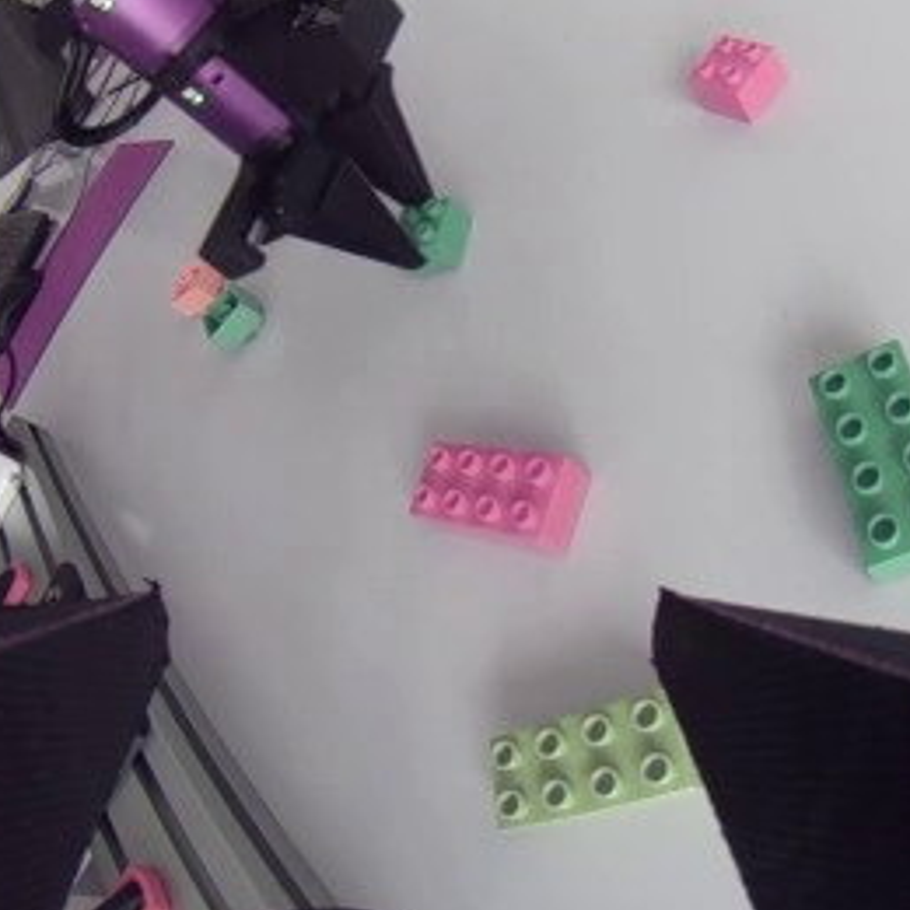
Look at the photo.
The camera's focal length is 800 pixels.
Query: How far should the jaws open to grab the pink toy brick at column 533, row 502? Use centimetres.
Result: approx. 2.9 centimetres
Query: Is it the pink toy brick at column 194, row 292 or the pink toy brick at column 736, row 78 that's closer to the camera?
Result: the pink toy brick at column 736, row 78
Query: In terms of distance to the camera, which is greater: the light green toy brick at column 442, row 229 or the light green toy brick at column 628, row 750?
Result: the light green toy brick at column 442, row 229
